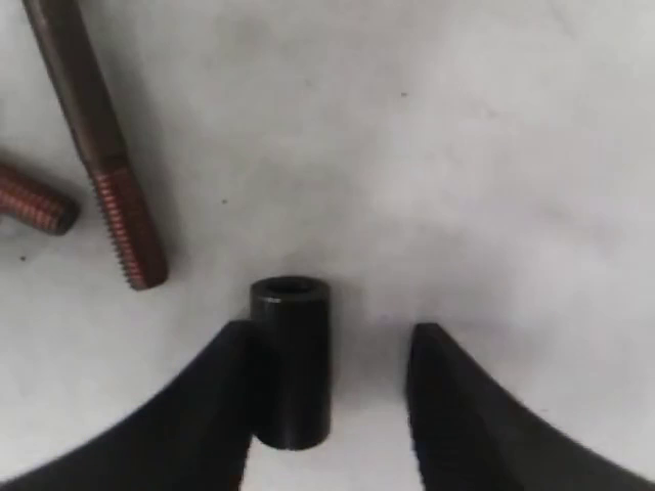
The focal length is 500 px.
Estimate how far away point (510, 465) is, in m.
0.065
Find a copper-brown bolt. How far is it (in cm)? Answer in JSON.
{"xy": [57, 25], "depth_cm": 9.6}
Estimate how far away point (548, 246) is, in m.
0.117
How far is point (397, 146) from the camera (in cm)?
11.2
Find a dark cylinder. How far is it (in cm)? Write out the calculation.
Pixel: (290, 306)
Opposite edges: (289, 276), (293, 449)
Span in the image = √((293 − 289)² + (449 − 276)²) = 173 px
Real span ≈ 3.6 cm
Depth = focal length × real span / span in the image = 500 × 3.6 / 173 = 10.4 cm
